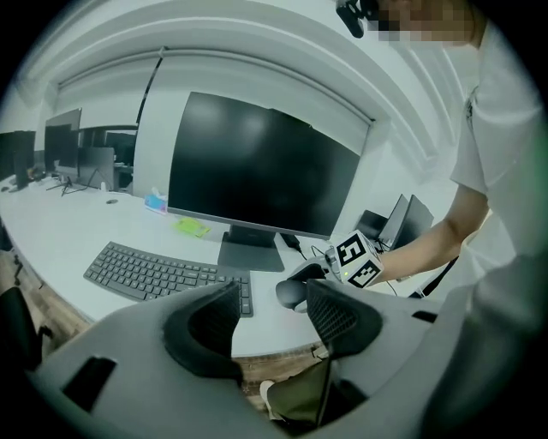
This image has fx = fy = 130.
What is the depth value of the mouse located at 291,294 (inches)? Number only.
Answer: 9.7
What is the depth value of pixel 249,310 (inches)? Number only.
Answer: 9.4
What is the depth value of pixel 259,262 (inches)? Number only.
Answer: 16.0
